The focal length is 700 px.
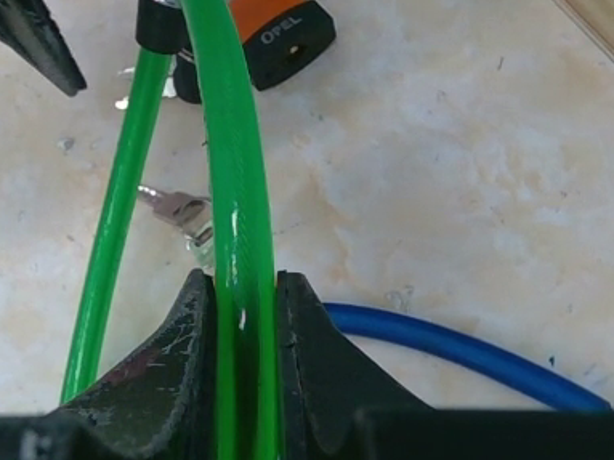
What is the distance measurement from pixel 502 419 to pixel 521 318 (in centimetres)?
25.7

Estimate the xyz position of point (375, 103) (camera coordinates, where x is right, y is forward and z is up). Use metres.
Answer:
(0.031, 0.316, 0.058)

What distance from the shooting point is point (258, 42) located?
0.305 metres

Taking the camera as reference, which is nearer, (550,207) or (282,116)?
(550,207)

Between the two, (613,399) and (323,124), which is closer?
(613,399)

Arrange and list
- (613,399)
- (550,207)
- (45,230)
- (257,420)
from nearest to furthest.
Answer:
(257,420), (613,399), (550,207), (45,230)

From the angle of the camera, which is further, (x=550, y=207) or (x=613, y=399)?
(x=550, y=207)

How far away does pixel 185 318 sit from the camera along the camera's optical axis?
0.113 m

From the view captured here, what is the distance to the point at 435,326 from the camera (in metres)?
0.273

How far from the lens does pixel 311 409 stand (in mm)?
78

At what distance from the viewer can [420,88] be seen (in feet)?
1.035

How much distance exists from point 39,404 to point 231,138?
0.196 meters

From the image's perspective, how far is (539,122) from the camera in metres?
0.304

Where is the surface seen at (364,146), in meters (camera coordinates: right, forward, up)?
(0.025, 0.309, 0.037)

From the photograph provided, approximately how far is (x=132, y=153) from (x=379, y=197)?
0.108m

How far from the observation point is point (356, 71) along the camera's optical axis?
322 millimetres

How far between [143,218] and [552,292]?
176 millimetres

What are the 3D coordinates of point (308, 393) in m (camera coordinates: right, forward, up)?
(0.000, 0.085, -0.020)

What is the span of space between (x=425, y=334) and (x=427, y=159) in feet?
0.257

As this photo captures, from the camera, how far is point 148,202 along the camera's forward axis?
12.16 inches

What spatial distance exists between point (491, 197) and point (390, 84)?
70 mm

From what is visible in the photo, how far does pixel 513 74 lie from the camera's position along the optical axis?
1.026 ft

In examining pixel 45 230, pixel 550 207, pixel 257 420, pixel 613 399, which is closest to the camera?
pixel 257 420
